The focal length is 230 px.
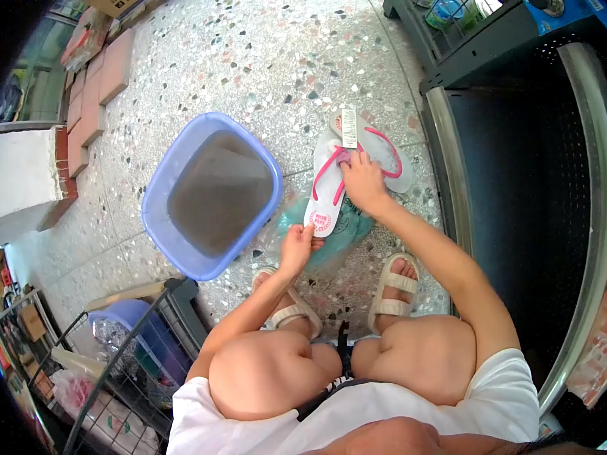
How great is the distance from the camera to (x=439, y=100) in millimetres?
351

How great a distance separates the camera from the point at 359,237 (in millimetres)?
541

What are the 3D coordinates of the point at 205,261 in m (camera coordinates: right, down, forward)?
(-0.252, 0.085, 0.557)

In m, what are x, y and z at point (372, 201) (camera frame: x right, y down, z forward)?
(0.125, -0.047, 0.410)

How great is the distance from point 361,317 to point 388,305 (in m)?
0.139

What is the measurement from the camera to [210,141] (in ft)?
2.047

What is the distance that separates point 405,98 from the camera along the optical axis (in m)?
0.487

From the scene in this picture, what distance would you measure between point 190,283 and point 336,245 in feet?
1.398

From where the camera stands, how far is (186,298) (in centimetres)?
57.5

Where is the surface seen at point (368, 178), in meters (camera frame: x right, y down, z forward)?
(0.122, -0.095, 0.427)

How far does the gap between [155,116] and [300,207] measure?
55.9cm

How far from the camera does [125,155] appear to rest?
598 millimetres

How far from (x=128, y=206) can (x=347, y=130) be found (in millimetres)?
738

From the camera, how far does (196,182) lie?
61.6cm

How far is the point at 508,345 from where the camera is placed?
0.535ft

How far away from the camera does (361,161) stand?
44.6 centimetres

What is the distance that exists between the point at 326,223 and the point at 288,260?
126mm

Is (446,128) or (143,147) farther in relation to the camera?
(143,147)

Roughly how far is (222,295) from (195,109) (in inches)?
21.54
